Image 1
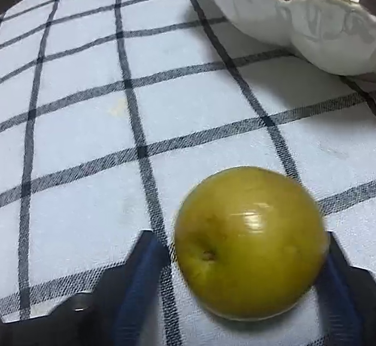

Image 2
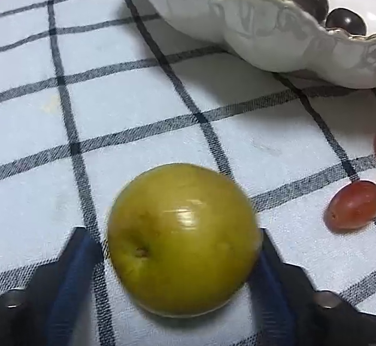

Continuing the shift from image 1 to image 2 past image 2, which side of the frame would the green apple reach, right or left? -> left
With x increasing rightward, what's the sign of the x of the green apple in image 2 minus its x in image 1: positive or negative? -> negative
